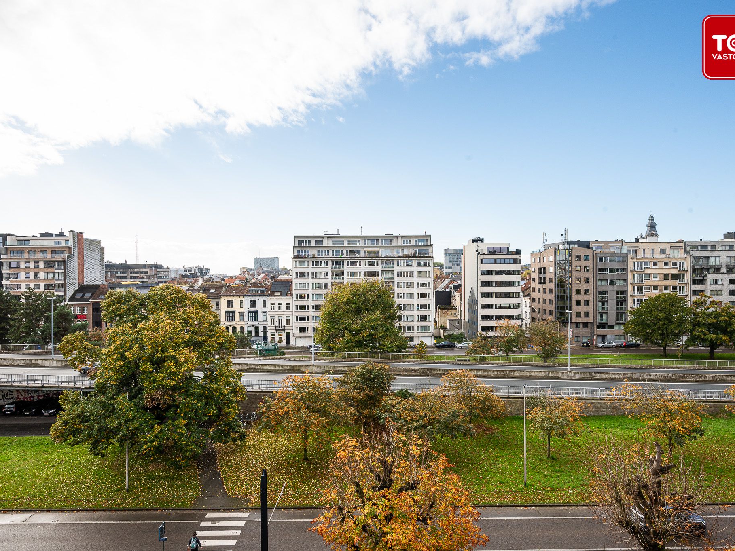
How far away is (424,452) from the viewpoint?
67.2 ft

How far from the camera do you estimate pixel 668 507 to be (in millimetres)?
15674

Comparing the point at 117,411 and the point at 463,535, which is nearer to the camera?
the point at 463,535

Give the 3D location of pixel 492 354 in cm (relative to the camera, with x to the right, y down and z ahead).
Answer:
(1627, 1040, 5514)

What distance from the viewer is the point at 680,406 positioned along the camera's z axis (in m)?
26.8

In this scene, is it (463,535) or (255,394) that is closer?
(463,535)

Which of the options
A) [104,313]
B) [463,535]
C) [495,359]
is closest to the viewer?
[463,535]

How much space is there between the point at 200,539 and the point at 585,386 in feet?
120

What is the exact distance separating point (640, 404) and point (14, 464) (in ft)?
136

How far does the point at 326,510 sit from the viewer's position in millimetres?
22802

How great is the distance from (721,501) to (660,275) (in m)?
67.1

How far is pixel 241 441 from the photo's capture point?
97.5ft

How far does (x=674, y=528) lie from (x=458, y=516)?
825 cm

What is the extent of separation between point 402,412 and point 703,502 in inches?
587

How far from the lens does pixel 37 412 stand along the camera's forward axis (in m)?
38.9

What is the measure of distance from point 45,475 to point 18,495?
2.18 metres

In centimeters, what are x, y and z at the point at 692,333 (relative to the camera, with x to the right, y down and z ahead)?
(4184, 755, 5438)

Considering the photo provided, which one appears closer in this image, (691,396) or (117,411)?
(117,411)

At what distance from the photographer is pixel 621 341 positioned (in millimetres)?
77342

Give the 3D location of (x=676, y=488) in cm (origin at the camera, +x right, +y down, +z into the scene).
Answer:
(1360, 940, 1858)

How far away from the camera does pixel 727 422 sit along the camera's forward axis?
1367 inches

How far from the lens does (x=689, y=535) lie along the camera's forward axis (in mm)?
17250

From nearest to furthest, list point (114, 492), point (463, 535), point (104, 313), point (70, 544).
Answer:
point (463, 535)
point (70, 544)
point (114, 492)
point (104, 313)
